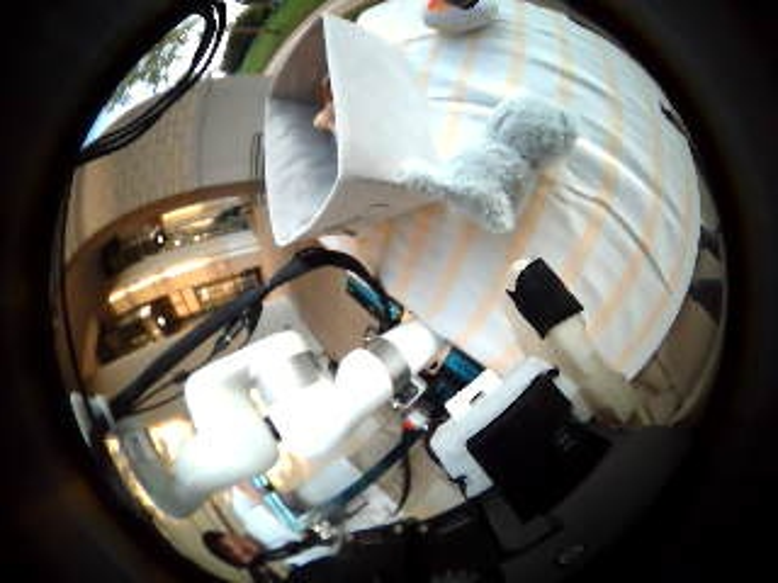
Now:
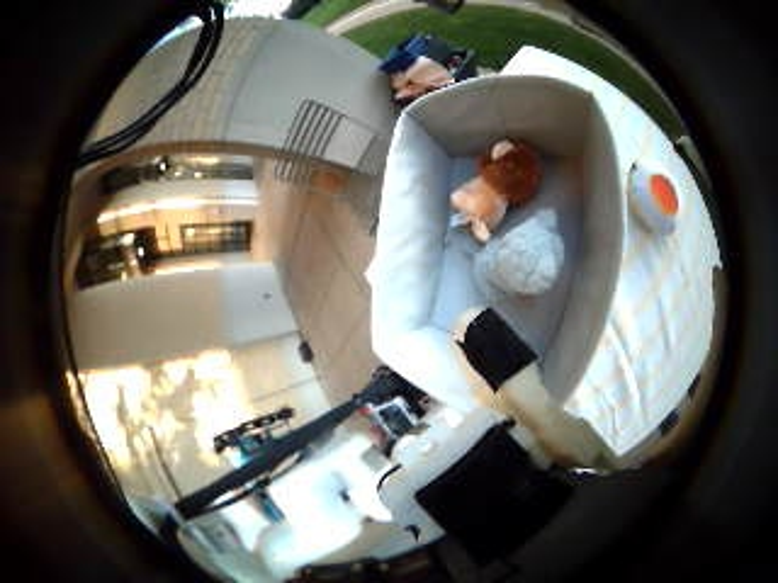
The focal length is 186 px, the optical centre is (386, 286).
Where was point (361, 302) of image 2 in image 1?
hidden
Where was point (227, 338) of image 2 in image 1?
hidden
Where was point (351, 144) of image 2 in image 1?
hidden
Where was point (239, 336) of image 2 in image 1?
hidden
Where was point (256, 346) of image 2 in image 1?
hidden
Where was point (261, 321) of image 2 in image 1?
hidden
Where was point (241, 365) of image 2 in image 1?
hidden
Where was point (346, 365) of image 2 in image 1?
hidden
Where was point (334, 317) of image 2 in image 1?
[348, 323]
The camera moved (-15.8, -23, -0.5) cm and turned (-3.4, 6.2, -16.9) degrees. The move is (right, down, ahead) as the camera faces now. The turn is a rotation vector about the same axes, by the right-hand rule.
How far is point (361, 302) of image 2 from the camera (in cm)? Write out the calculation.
Match in image 1: hidden, so can't triangulate
Depth by eye ≈ 174.3 cm
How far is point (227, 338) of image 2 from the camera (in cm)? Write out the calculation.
Match in image 1: hidden, so can't triangulate
Depth by eye ≈ 238.2 cm
